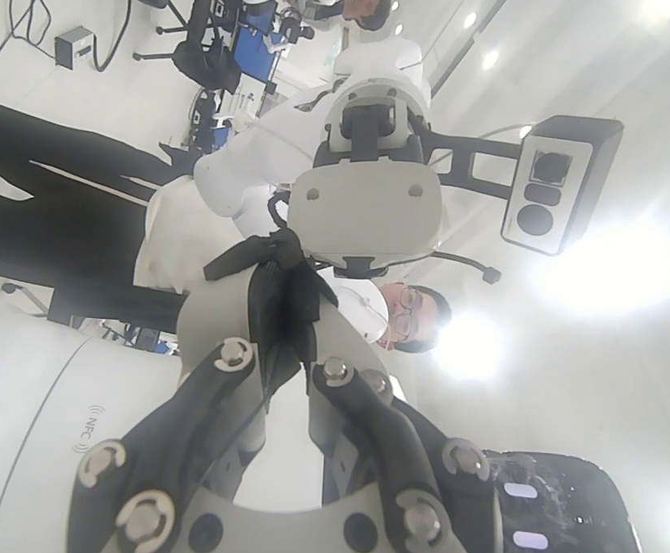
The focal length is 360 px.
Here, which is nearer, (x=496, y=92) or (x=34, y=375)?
(x=34, y=375)

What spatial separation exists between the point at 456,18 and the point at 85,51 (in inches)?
217.05

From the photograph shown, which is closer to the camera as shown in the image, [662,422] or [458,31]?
[662,422]

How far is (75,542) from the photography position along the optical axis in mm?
57

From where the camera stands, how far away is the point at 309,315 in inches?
4.48

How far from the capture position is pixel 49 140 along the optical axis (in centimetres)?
73.2

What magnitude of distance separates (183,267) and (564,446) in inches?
179.61

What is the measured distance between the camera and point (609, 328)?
150.97 inches

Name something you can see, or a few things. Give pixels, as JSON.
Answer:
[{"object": "black zip tie", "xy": [261, 257]}]

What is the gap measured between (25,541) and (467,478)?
0.358 m

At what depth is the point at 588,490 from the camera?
47.3cm

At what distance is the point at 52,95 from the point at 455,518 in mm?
2437

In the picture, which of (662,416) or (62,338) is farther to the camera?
(662,416)

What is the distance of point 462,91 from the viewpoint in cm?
543.0

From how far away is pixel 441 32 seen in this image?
5705 millimetres

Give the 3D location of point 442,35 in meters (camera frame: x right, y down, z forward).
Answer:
(1.576, -3.649, 5.703)

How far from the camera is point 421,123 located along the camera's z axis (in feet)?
0.810

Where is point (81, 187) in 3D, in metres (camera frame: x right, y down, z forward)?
(-0.537, -0.187, 0.698)
